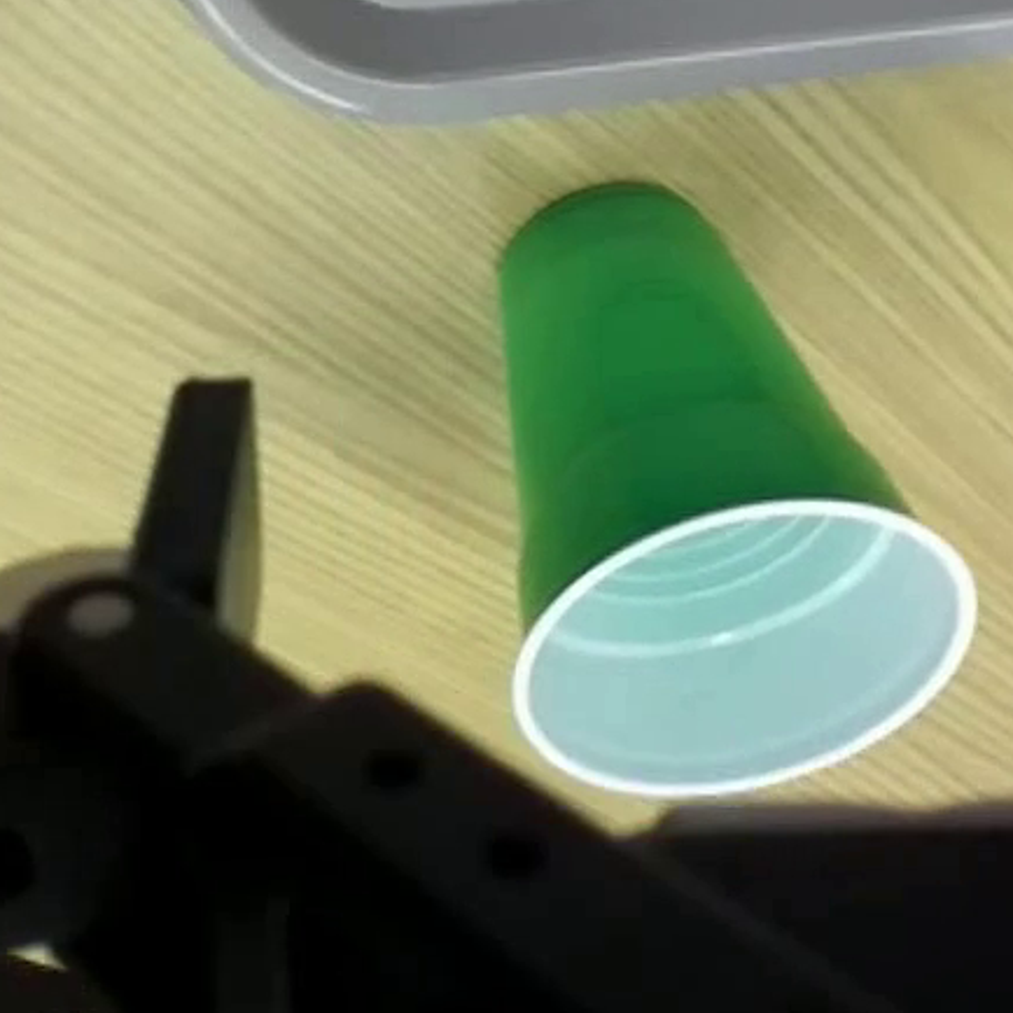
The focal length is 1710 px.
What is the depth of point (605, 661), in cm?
35.9
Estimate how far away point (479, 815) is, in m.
0.089
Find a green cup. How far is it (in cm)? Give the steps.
Location: (748, 605)
Opposite edges: (519, 494), (888, 482)
Span in the image = sqrt((888 - 519)^2 + (494 - 482)^2) = 369 px
True span: about 7.3 cm
Depth = focal length * true span / span in the image = 1710 * 7.3 / 369 = 33.8 cm
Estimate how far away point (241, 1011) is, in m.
0.100
